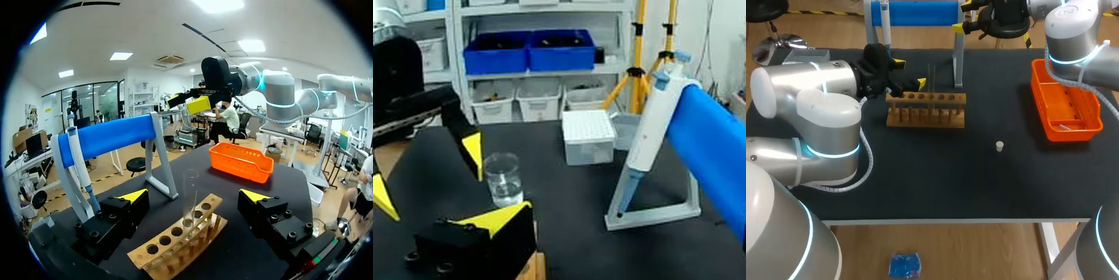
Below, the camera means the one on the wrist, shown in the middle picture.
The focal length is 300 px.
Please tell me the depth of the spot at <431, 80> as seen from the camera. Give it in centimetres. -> 194.5cm
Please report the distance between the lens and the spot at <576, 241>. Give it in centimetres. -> 46.0cm
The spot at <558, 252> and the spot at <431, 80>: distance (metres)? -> 1.843m
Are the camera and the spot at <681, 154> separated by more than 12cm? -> yes
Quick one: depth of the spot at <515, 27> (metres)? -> 2.266m
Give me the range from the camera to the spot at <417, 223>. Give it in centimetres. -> 49.8cm
